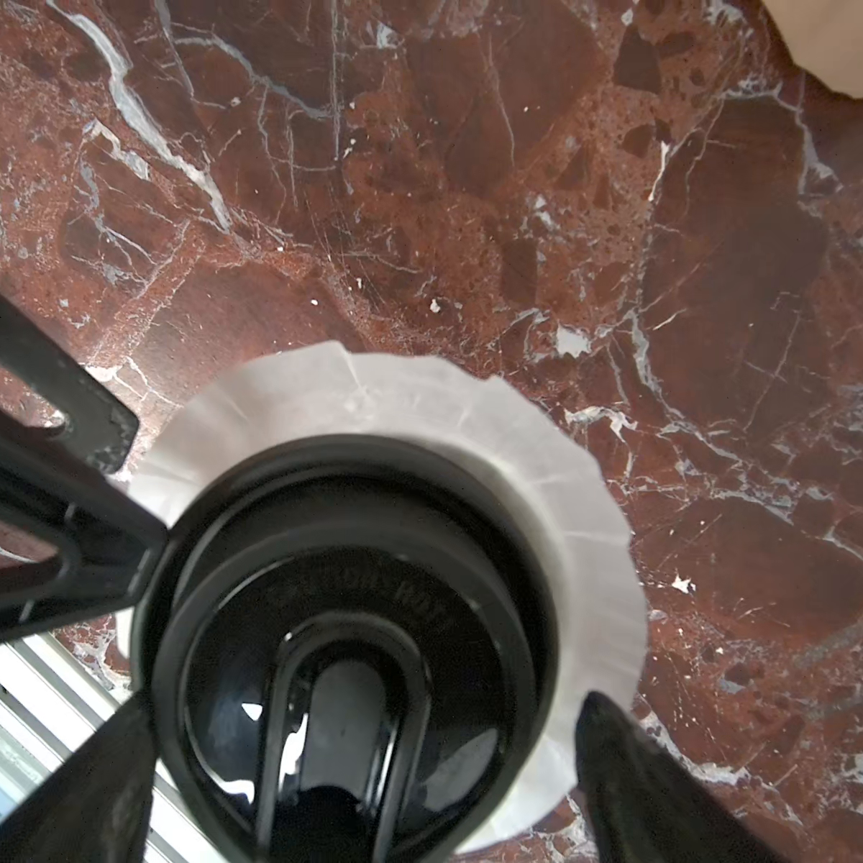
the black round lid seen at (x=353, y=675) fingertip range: 1.3cm
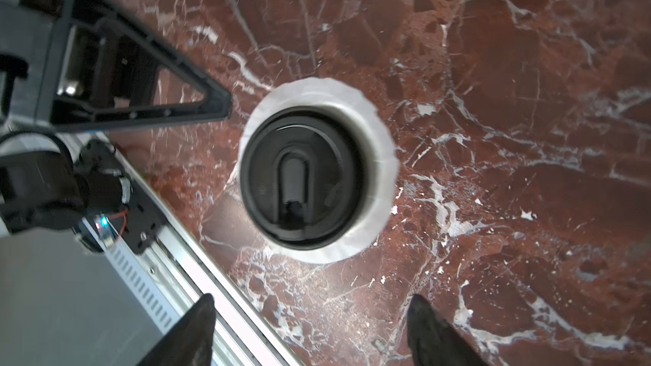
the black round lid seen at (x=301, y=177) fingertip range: 7.4cm
